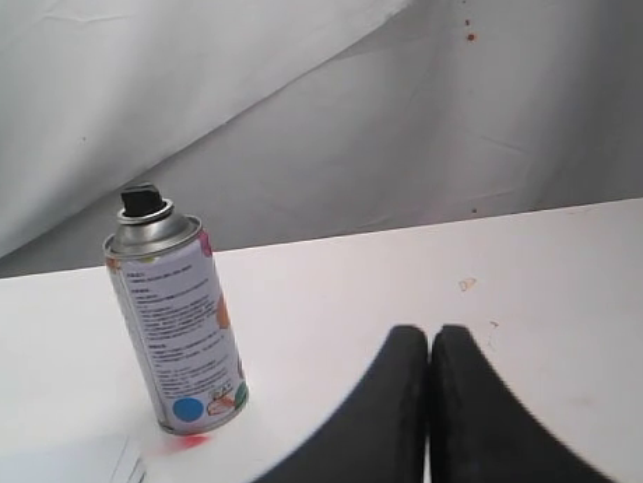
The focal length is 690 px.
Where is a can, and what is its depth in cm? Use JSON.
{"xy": [158, 254], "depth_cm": 40.2}
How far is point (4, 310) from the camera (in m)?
0.651
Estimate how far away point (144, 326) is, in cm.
41.6
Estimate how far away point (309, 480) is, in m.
0.072
